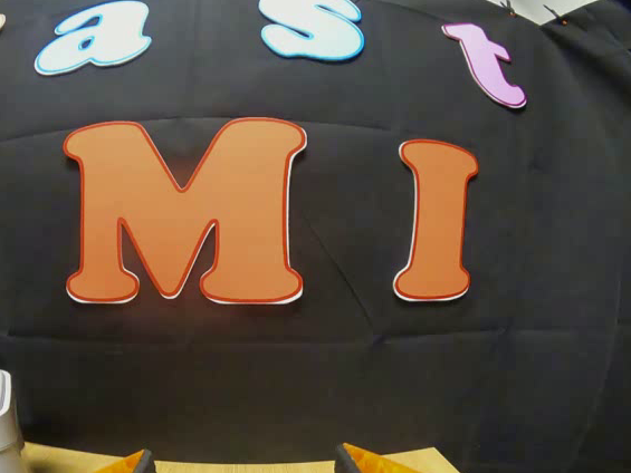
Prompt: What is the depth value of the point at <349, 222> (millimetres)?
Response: 546 millimetres

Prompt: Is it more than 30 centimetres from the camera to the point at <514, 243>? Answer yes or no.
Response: Yes

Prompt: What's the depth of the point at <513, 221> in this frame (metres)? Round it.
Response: 0.61 metres

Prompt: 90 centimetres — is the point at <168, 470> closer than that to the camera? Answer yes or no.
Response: Yes

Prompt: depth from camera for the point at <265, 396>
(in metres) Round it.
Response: 0.52 metres

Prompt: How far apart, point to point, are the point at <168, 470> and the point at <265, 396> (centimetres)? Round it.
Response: 25 centimetres

